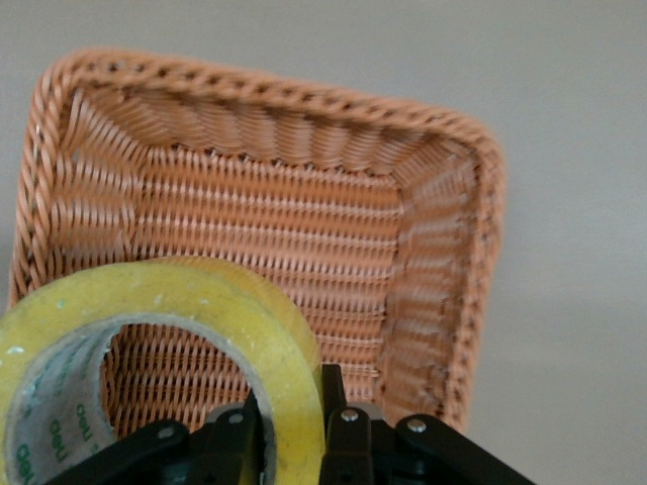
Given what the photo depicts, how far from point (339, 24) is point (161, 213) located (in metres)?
0.170

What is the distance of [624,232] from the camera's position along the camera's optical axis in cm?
30.4

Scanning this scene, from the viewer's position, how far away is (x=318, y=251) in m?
0.260

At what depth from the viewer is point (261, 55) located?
25.2 cm

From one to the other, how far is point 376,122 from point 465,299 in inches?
4.32

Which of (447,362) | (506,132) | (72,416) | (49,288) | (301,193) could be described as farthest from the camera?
(506,132)

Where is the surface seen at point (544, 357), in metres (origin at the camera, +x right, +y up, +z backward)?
(0.168, -0.087, -0.299)

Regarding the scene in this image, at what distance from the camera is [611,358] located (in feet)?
1.013

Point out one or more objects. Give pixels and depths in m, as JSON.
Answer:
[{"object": "tape", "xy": [171, 344], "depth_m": 0.248}]

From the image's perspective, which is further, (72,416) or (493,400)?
(493,400)

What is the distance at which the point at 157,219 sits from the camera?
0.798ft

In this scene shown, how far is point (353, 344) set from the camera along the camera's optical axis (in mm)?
268

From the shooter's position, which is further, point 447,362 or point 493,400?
point 493,400

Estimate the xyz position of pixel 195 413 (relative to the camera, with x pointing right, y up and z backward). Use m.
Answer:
(-0.084, -0.110, -0.252)

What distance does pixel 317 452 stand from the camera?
11.6 cm

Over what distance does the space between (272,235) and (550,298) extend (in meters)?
0.216

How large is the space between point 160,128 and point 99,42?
71mm

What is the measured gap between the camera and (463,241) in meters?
0.227
